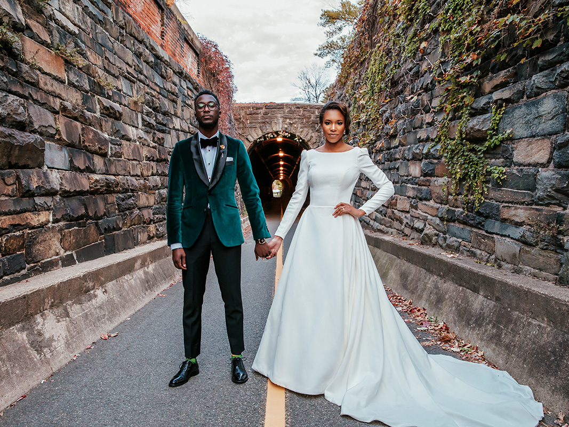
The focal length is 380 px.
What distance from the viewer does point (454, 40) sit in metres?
4.49

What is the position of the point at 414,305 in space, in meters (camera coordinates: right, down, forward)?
(1.59, 1.12, 4.65)

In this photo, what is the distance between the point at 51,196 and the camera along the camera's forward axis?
386 cm

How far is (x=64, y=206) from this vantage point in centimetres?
406

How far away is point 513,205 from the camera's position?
11.4 feet

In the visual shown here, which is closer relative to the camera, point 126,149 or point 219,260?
point 219,260

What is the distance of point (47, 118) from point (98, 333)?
7.36ft

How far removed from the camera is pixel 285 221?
308 centimetres

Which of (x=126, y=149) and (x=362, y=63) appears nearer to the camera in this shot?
(x=126, y=149)

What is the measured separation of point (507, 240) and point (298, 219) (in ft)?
50.5

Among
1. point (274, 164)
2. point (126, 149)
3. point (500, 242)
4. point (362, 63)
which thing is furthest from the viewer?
point (274, 164)

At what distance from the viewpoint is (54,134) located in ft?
12.9

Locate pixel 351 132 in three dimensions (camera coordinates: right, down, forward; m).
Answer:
(1.79, -2.16, 10.16)

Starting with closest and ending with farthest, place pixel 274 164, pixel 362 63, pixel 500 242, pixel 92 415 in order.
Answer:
pixel 92 415 < pixel 500 242 < pixel 362 63 < pixel 274 164

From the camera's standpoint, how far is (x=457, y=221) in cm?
453

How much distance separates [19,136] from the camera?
11.1ft

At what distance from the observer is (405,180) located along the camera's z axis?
6.31 meters

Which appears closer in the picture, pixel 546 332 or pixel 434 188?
pixel 546 332

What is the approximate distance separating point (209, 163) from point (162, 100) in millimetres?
5107

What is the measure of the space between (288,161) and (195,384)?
31713mm

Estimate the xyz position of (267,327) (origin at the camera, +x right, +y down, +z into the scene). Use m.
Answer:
(-0.13, 0.90, 2.97)

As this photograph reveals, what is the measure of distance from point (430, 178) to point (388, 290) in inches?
67.7

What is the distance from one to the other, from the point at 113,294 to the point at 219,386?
2.05 m
